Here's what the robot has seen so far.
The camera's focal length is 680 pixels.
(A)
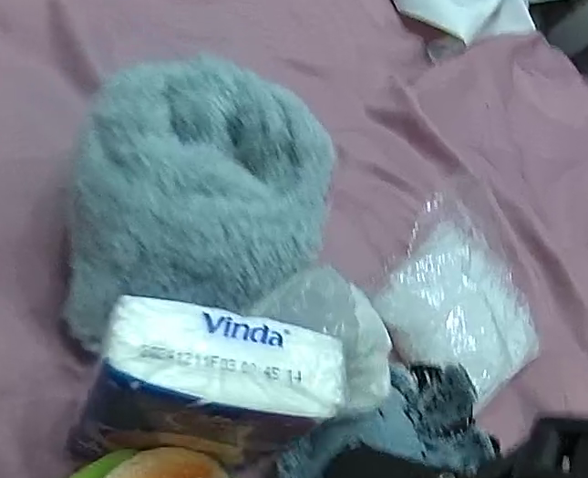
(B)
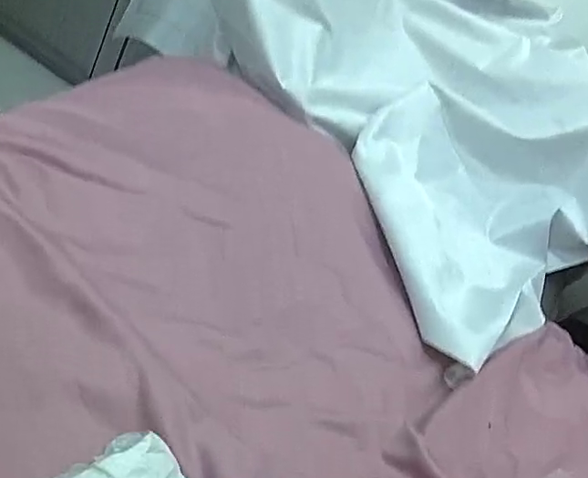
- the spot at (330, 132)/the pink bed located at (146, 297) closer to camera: The pink bed located at (146, 297).
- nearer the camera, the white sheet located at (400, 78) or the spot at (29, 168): The spot at (29, 168).
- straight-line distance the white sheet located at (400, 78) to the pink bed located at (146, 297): 428 millimetres.
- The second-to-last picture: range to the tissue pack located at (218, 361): 133 millimetres.
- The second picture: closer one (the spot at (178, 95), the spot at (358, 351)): The spot at (358, 351).
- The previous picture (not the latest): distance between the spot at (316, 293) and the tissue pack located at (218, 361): 50 millimetres.
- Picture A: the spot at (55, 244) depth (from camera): 207 millimetres.
